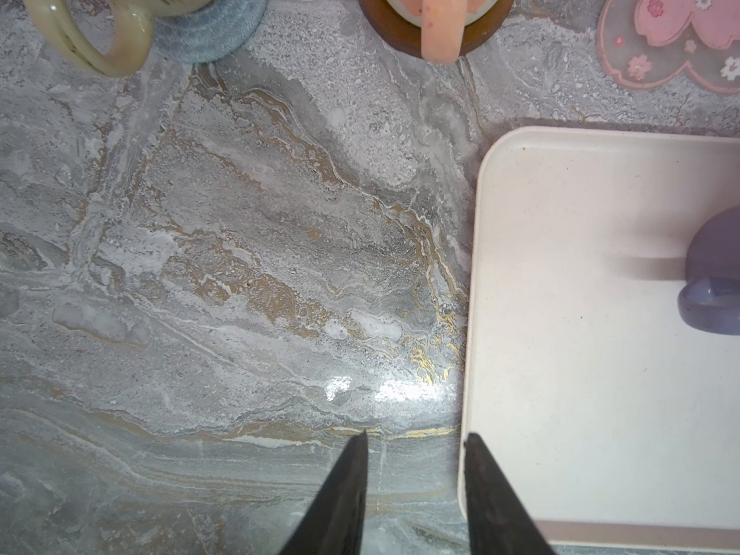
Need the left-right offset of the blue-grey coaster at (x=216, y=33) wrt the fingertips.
The lateral shift required before the jaws line up with the blue-grey coaster at (x=216, y=33) is 12.6 centimetres to the left.

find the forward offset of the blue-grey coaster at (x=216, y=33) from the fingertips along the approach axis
The remaining forward travel before the fingers are even with the blue-grey coaster at (x=216, y=33) is 18.5 centimetres.

